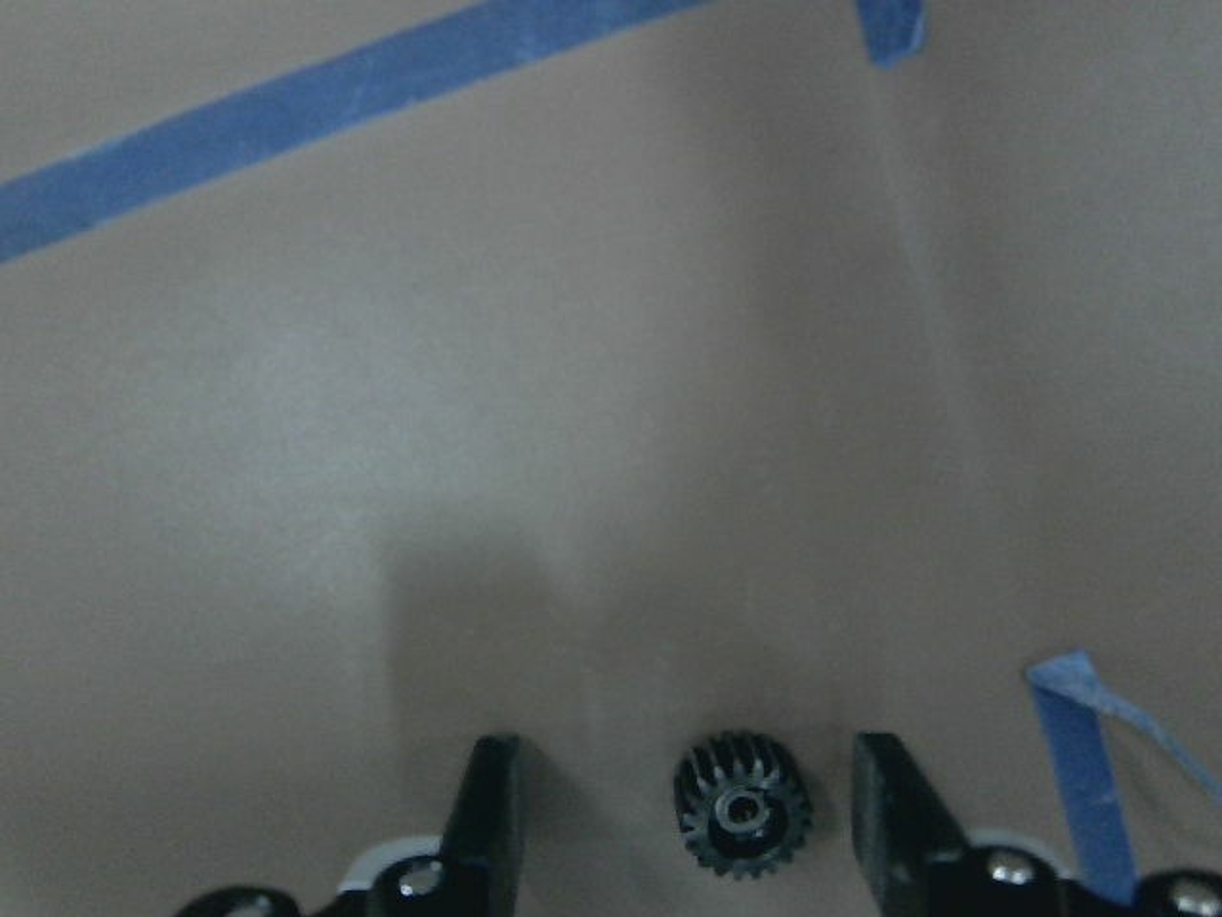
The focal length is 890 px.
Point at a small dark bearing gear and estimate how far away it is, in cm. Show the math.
Position in the image: (739, 793)
Edge pixels: (715, 738), (766, 870)
Apparent size = √((766 - 715)² + (870 - 738)²) = 142 px
Actual size ≈ 2.3 cm
Distance from the camera = focal length · actual size / apparent size = 890 · 2.3 / 142 = 14.4 cm
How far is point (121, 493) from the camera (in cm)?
13.9
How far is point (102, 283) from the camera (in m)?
0.133
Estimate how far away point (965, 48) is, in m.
0.133
